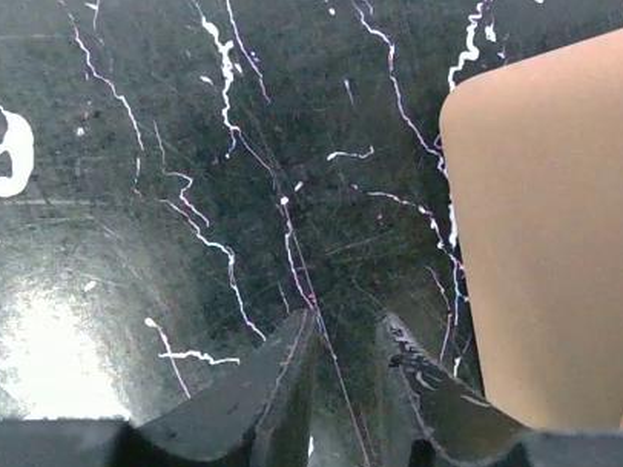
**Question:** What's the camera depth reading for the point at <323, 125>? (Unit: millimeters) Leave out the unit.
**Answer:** 161

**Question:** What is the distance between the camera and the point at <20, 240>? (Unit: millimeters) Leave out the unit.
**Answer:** 152

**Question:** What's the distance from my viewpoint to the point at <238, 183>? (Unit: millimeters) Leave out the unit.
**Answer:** 160

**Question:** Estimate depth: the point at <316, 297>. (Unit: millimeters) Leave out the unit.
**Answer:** 168

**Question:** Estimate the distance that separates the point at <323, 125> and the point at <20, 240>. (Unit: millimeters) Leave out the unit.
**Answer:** 81

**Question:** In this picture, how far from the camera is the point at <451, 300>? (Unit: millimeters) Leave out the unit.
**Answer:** 176

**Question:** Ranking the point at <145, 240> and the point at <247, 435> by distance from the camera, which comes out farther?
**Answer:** point at <145, 240>

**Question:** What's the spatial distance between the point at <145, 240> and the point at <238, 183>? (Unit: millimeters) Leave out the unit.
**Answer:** 28

